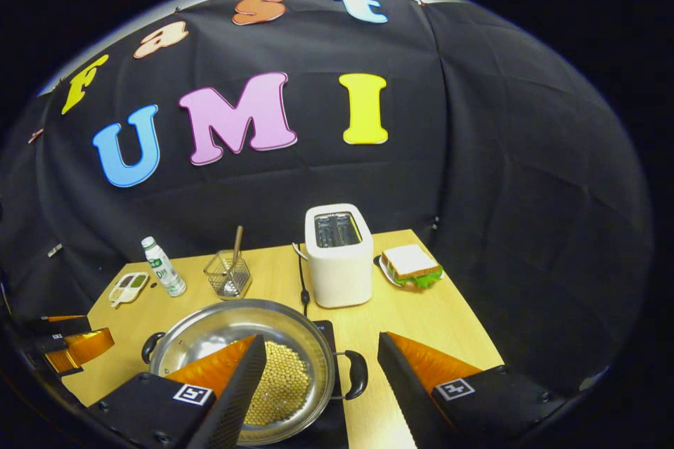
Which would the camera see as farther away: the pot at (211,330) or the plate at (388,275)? The plate
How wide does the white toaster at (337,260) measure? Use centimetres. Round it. 12 centimetres
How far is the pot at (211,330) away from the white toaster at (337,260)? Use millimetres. 262 millimetres
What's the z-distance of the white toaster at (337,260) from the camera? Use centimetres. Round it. 40 centimetres
